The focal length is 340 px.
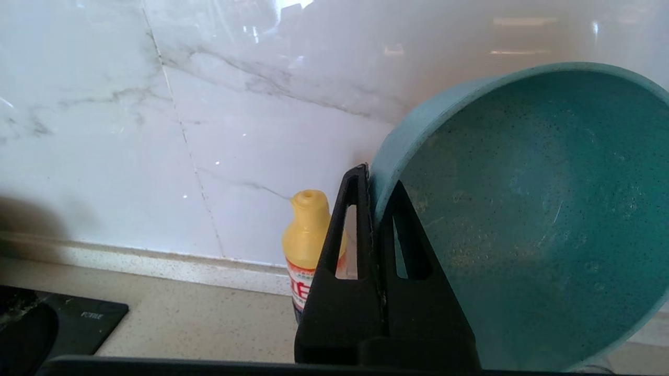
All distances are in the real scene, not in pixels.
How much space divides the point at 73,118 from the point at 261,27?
291 millimetres

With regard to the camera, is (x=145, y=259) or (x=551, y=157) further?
(x=145, y=259)

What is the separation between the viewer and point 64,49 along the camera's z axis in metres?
0.403

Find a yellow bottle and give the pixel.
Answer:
[306, 235]

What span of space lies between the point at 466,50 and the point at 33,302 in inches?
26.47

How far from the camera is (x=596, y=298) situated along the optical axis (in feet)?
0.472

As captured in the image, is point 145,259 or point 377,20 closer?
point 377,20

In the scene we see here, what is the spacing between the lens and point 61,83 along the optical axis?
42.3 centimetres

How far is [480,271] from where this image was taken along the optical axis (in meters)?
0.174

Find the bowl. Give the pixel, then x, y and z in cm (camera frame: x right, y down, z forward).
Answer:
[533,219], at (9.8, 1.3, 16.8)

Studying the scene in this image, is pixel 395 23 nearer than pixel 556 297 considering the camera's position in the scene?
No

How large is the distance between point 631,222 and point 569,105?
0.056 metres

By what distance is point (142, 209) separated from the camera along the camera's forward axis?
0.497 m

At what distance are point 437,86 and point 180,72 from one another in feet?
0.949

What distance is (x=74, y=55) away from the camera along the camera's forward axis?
405 mm

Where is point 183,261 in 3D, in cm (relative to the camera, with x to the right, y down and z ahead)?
(-22.8, 10.4, 51.0)

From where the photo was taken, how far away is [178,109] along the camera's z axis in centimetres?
41.3

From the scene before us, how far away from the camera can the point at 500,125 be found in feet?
0.497

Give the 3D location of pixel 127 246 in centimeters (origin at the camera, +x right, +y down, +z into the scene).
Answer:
(-33.0, 8.4, 53.7)
